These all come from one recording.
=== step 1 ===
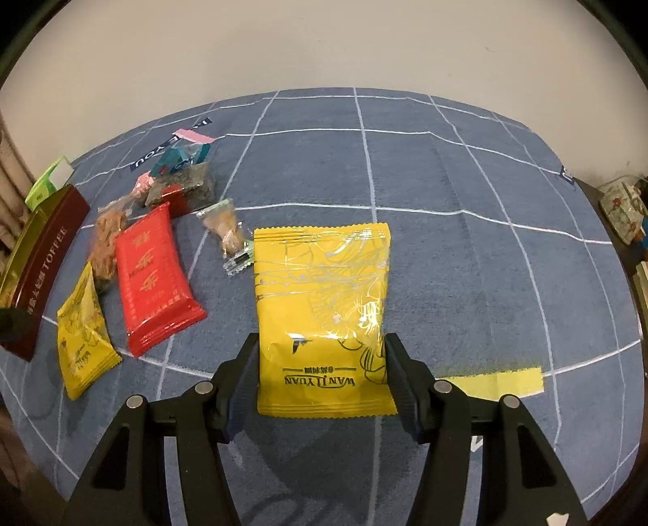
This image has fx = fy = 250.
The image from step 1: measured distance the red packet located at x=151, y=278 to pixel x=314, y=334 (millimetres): 117
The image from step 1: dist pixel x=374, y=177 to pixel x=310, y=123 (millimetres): 127
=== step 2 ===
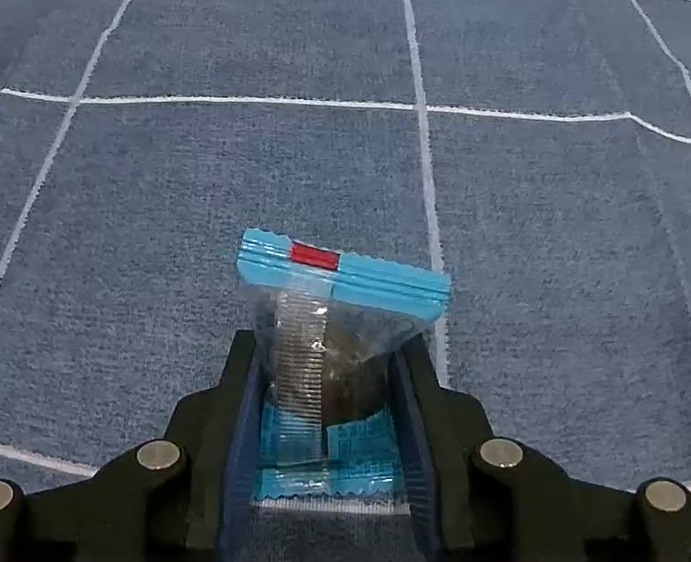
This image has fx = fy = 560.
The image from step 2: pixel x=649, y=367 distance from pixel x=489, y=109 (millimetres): 102
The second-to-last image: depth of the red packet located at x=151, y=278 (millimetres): 138
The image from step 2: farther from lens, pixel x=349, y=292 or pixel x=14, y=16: pixel x=14, y=16
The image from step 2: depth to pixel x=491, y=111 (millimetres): 181
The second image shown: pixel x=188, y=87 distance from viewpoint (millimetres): 184
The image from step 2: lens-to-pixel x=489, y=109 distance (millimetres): 182
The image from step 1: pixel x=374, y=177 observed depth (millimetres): 196
